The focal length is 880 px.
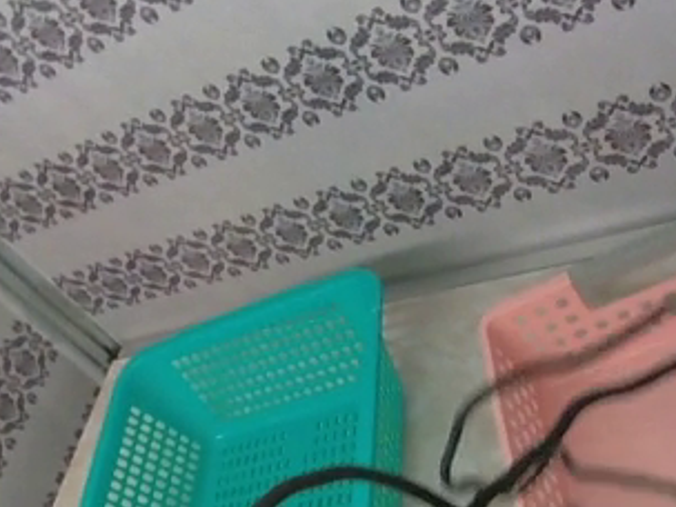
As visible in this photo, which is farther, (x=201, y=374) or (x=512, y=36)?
(x=201, y=374)

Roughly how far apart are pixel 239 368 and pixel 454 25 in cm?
31.7

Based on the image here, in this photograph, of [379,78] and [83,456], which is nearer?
[379,78]

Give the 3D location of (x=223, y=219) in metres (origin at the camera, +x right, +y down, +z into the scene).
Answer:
(-0.108, -0.031, 0.819)

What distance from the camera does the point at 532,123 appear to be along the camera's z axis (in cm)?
67.1

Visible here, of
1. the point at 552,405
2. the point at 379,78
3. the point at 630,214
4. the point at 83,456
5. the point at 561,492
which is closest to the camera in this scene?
the point at 561,492

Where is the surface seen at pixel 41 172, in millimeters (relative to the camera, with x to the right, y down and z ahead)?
(-284, -78, 822)

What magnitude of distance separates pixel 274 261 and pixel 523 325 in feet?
1.040

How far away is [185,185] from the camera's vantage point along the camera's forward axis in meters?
0.795

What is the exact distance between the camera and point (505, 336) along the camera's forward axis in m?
0.596

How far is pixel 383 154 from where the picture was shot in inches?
28.39

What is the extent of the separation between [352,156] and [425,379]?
18.9 cm

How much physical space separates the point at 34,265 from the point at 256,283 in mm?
259

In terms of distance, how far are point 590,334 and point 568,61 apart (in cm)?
18.5

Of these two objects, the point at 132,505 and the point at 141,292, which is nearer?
the point at 132,505

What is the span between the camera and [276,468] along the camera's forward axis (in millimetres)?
716

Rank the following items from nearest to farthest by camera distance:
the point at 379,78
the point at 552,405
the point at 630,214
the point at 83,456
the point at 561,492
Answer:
the point at 561,492, the point at 552,405, the point at 379,78, the point at 630,214, the point at 83,456

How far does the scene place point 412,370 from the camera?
2.353 ft

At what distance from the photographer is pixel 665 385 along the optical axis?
0.583 metres

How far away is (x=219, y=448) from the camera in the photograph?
768 mm

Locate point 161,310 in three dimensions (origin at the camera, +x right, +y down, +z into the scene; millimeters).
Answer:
(-196, 63, 956)

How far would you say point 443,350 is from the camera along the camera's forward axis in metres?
0.715

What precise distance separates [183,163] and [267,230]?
10.2cm
